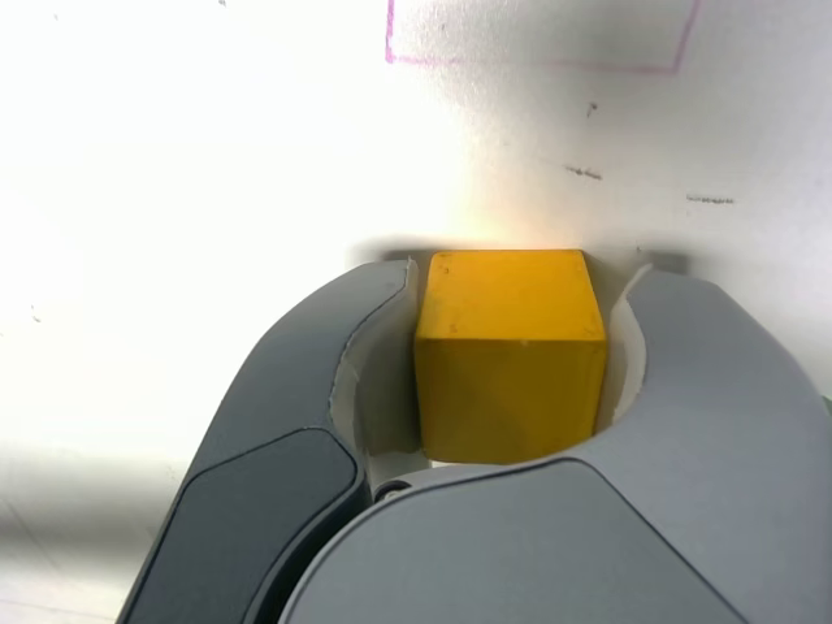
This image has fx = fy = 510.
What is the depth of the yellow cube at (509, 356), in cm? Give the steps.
Actual size ≈ 4.0 cm
Endpoints: (415, 356), (606, 356)
Size in the image = 606 - 415 = 191 px
Distance = focal length · actual size / size in the image = 510 · 4.0 / 191 = 10.7 cm
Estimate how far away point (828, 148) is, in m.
0.112
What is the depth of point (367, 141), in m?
0.126
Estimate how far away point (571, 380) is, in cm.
10.9
